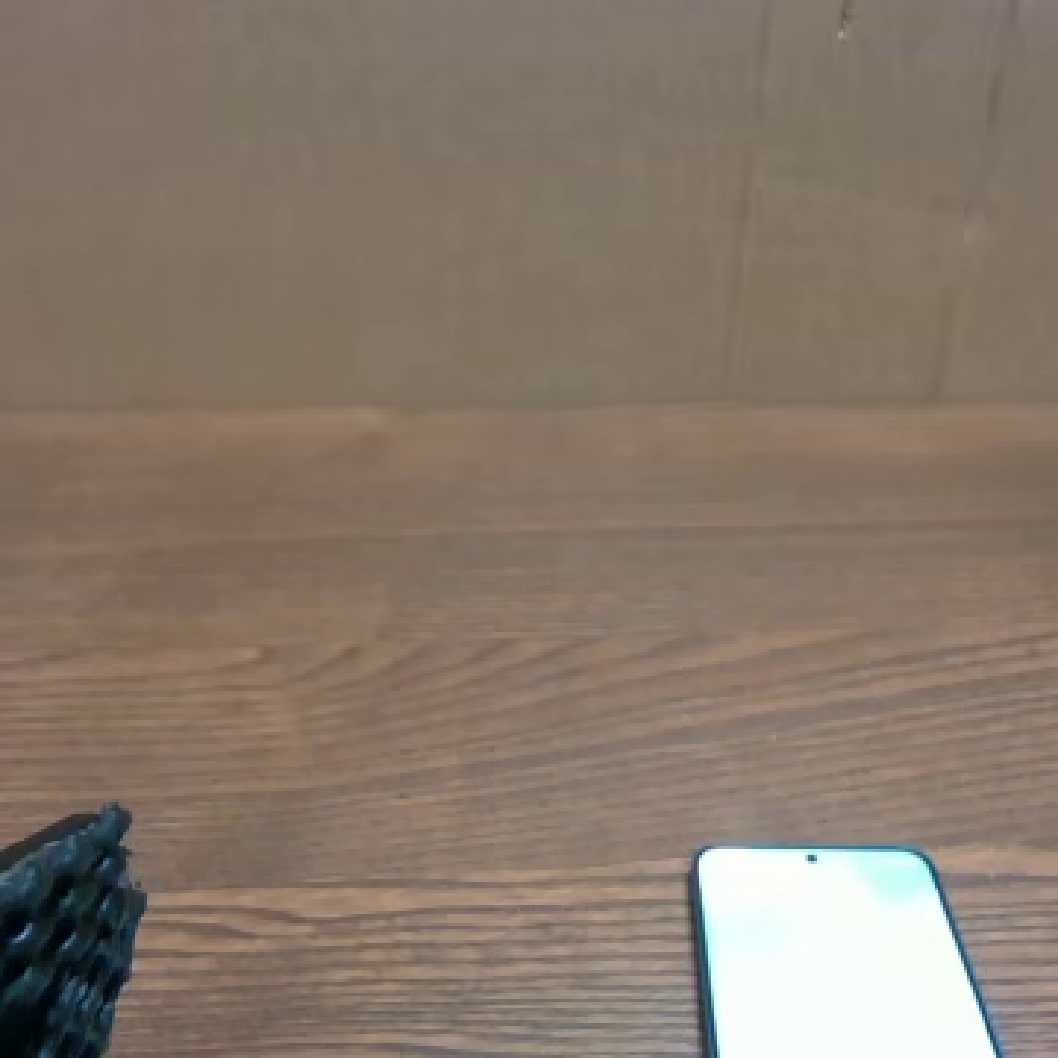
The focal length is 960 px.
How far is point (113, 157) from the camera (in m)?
0.529
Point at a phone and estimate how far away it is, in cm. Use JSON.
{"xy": [833, 956], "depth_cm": 27.1}
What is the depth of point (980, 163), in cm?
57.8
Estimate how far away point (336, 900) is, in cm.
28.9
